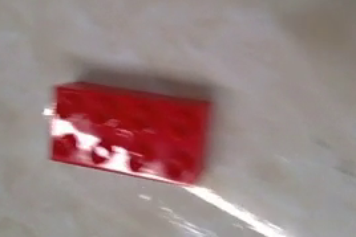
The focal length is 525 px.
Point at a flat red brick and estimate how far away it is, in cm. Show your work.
Position in the image: (132, 131)
Endpoints: (49, 120), (208, 144)
Size in the image = sqrt((208 - 49)^2 + (144 - 120)^2) = 161 px
Real size: about 6.5 cm
Distance = focal length * real size / size in the image = 525 * 6.5 / 161 = 21.2 cm
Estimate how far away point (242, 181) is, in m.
0.218
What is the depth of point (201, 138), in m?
0.202
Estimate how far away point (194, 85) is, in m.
0.217
